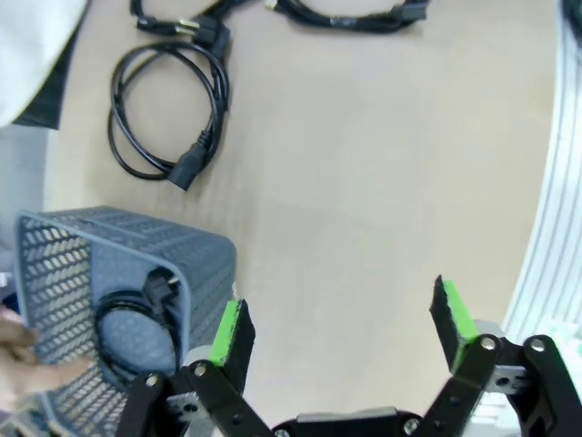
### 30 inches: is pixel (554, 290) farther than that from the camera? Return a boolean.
false

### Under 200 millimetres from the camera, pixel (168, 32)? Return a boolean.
false

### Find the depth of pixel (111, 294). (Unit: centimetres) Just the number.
37.7

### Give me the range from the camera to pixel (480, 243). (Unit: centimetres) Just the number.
29.6

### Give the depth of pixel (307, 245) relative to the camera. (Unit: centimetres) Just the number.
32.9

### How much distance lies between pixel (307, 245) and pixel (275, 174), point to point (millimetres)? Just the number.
77

